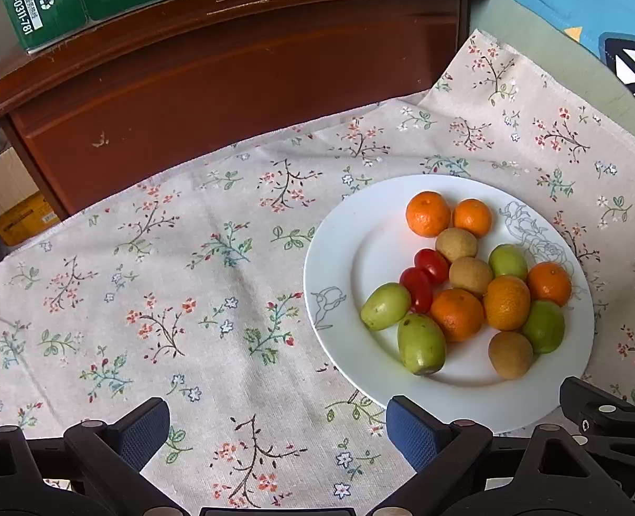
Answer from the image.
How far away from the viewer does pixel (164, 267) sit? 27.9 cm
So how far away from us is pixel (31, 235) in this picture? 42.6 cm
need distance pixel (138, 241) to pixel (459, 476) 29.6 cm
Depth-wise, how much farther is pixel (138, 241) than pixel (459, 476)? 22.9 cm
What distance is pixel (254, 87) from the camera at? 31.6 cm
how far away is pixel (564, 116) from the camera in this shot 28.1 cm
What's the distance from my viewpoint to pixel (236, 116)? 33.1 cm
